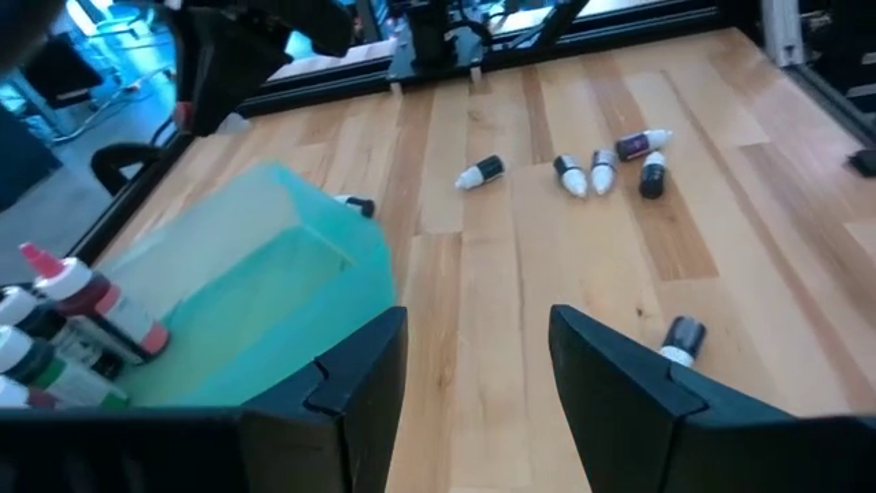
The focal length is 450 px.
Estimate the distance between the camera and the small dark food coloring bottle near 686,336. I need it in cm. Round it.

approximately 25 cm

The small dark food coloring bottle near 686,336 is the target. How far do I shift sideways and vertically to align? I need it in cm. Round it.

right by 13 cm, down by 8 cm

